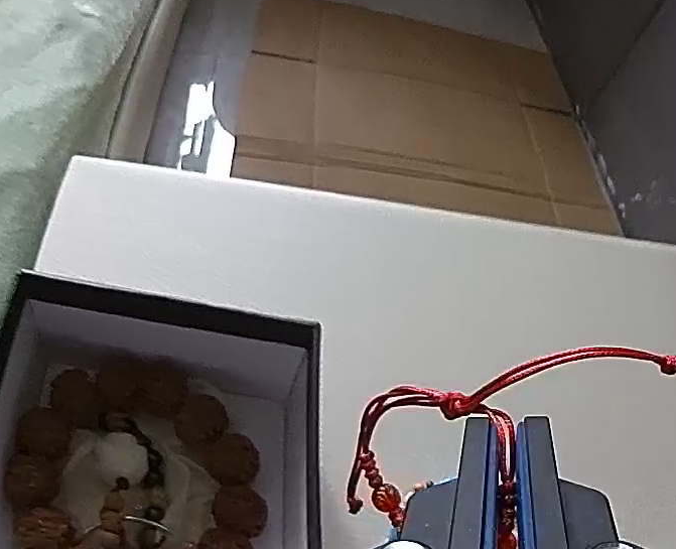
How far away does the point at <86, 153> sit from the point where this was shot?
Around 14.7 inches
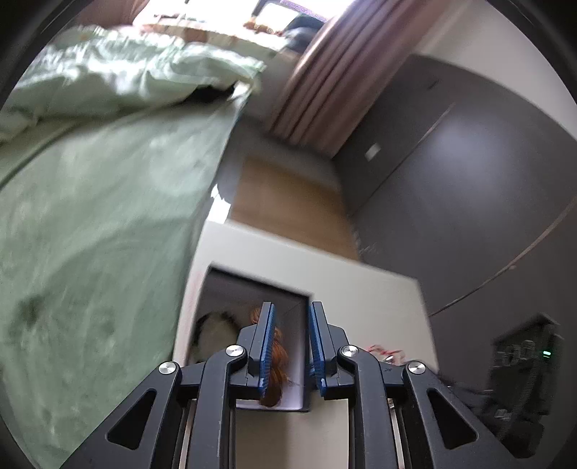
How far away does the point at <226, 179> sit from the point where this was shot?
Around 40.3 inches
